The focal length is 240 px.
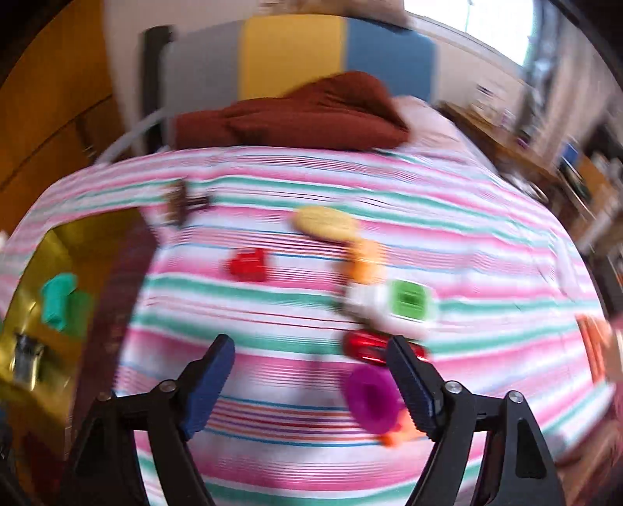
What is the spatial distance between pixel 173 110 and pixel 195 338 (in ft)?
3.37

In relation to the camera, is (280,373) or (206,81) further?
(206,81)

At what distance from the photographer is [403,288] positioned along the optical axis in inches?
7.60

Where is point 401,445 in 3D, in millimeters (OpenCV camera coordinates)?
(74, 140, 146)

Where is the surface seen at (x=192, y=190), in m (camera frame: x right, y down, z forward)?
(-0.179, -0.125, 0.322)

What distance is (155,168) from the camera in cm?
36.2

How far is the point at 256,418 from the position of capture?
0.16 metres

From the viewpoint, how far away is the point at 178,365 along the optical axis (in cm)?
17.3

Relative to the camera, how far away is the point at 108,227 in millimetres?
235

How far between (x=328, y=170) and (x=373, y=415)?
0.34 metres

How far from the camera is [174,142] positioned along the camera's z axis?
0.40 meters

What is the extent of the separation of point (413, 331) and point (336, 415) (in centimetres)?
9.1

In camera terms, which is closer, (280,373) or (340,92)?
(280,373)

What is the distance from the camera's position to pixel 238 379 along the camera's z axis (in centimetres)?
17.4

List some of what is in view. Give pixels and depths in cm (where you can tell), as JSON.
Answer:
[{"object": "red block", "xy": [249, 265], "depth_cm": 22.4}, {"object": "tray", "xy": [117, 280], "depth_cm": 17.2}, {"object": "purple spool", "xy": [370, 397]}]

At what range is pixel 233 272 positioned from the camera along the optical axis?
0.23 metres

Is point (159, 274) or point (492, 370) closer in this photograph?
point (492, 370)

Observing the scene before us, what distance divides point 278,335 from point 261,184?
0.731 ft
